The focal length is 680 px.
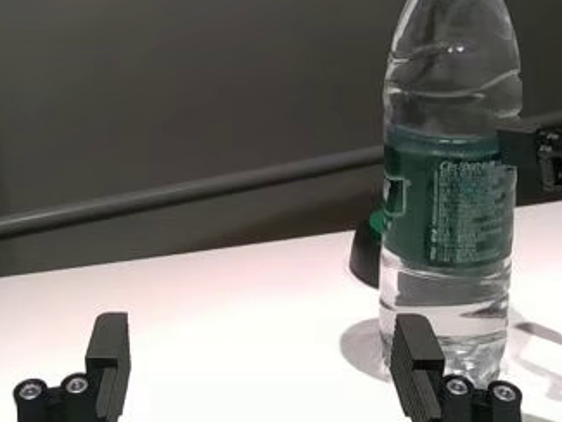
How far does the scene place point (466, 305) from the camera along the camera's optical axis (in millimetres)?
326

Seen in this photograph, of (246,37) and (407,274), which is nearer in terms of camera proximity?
(407,274)

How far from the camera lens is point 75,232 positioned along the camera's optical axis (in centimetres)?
96.1

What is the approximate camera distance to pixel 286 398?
347mm

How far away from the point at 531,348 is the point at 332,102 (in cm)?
73.2

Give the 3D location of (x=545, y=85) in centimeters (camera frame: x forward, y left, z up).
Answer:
(126.5, -48.3, 23.2)

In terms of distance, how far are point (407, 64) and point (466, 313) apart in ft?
0.391

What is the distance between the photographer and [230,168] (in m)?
1.031

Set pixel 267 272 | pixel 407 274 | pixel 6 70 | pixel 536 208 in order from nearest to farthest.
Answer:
1. pixel 407 274
2. pixel 267 272
3. pixel 536 208
4. pixel 6 70

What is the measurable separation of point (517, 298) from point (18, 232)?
19.71 inches

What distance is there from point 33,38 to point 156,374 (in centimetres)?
61.5

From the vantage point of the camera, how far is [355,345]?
0.393m

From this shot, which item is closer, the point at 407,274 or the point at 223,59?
the point at 407,274

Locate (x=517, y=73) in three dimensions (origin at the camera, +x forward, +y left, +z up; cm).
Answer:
(30.5, -10.5, 6.1)

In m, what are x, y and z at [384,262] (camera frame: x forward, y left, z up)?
(0.344, -0.051, -0.024)

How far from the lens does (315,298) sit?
1.466 ft

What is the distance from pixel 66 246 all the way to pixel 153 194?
26.2cm

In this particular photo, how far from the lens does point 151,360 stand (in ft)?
1.251

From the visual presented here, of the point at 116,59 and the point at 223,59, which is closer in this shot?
the point at 116,59

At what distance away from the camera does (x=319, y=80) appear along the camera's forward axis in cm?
104.9

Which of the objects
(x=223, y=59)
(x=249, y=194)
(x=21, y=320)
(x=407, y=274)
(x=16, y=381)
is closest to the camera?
(x=407, y=274)

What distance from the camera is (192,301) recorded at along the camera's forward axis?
443 mm

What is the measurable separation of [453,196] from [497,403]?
0.572 ft
